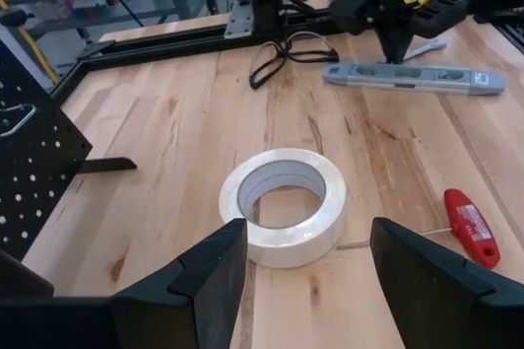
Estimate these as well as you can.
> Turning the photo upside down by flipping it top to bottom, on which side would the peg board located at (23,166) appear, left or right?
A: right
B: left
B
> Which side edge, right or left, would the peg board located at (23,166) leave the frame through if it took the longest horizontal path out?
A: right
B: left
A
